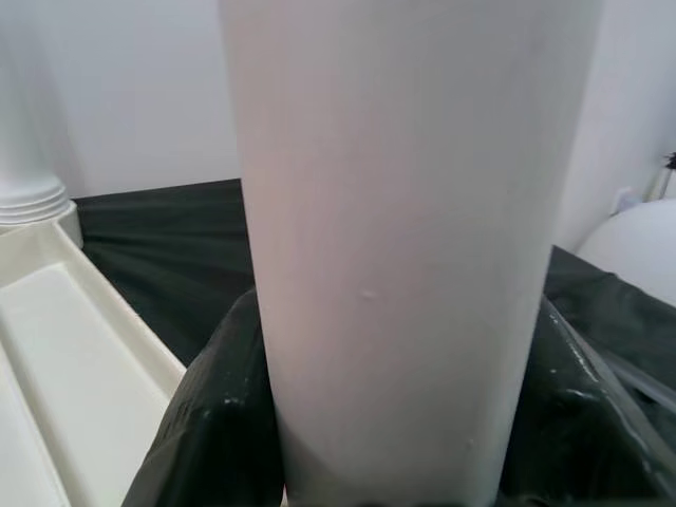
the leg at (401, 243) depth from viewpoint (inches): 2.0
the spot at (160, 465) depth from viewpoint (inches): 2.1
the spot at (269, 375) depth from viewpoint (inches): 2.4
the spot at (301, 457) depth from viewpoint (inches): 2.4
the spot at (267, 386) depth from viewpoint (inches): 2.4
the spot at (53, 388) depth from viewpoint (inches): 9.0
